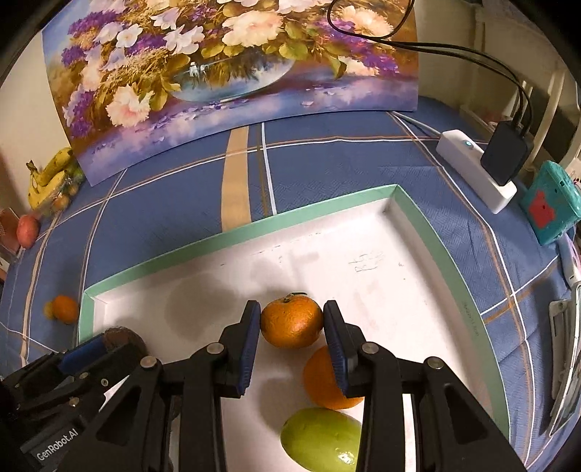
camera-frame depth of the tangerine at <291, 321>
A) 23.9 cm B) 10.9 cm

B)

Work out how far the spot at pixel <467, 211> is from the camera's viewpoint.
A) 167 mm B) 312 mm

A)

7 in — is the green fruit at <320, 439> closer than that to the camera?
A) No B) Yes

B)

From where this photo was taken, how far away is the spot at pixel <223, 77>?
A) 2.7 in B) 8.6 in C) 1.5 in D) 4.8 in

B)

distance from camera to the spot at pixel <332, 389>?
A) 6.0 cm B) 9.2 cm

B)

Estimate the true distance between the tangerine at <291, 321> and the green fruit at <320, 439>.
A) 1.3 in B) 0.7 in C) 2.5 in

C)

